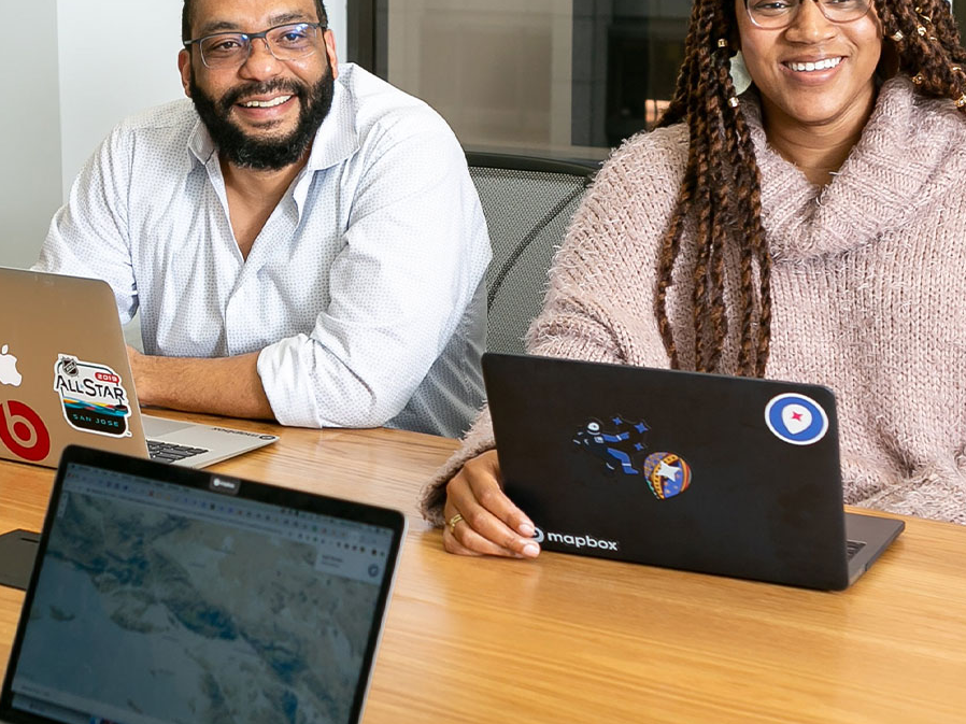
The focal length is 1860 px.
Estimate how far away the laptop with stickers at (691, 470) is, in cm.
164.6
